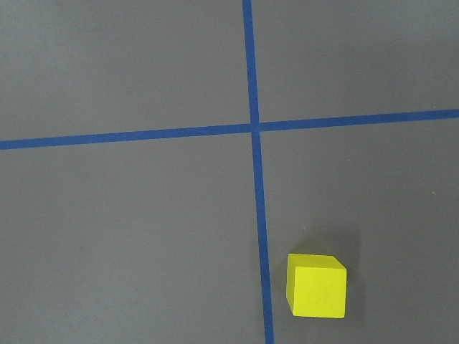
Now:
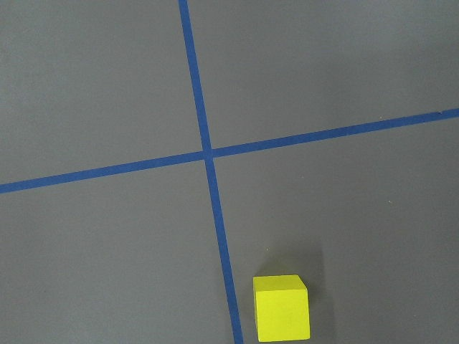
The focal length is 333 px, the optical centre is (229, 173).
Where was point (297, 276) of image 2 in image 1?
[333, 257]
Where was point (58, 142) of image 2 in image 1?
[106, 101]
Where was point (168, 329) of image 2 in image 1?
[199, 296]
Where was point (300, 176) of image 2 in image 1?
[345, 158]
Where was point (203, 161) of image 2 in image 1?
[249, 134]
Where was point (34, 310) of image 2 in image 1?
[69, 264]
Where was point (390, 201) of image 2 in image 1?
[433, 192]
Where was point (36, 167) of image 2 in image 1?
[82, 124]
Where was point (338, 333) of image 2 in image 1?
[367, 317]
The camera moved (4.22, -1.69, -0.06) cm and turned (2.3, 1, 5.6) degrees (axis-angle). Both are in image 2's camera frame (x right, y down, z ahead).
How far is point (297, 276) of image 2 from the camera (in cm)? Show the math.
Same point in image 1: (333, 257)
Lens distortion: small
Without the rotation = (333, 257) rotated by (-2.3, -1, -5.6) degrees = (336, 260)
Disparity in x = 336 - 297 = 39 px
Pixels from centre = 336 - 229 = 107 px
Depth = (focal length × move right - pixels from centre × move ahead) / disparity = (333 × 4.22 - 107 × (-0.06)) / 39 = (1405.26 - (-6.42)) / 39 = 1411.68 / 39 = 36.2 cm
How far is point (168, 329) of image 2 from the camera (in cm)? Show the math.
Same point in image 1: (199, 296)
Lens distortion: small
Without the rotation = (199, 296) rotated by (-2.3, -1, -5.6) degrees = (206, 314)
Disparity in x = 206 - 168 = 38 px
Pixels from centre = 206 - 229 = -23 px
Depth = (focal length × move right - pixels from centre × move ahead) / disparity = (333 × 4.22 - (-23) × (-0.06)) / 38 = (1405.26 - 1.38) / 38 = 1403.88 / 38 = 36.9 cm
